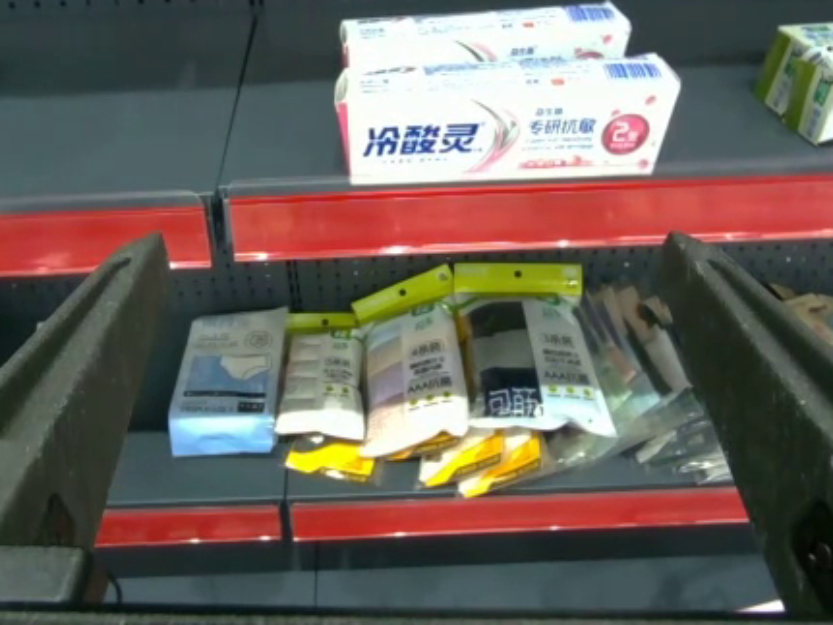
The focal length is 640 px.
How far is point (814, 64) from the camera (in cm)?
39.5
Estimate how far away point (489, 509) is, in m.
0.69
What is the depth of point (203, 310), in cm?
85.2
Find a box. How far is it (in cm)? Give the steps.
Position in the image: (532, 119)
Edge pixels: (341, 125), (672, 114)
Apparent span = √((672 − 341)² + (125 − 114)²) = 331 px
Physical span ≈ 18.2 cm
Distance from the camera = focal length × physical span ÷ apparent span = 640 × 18.2 ÷ 331 = 35.2 cm
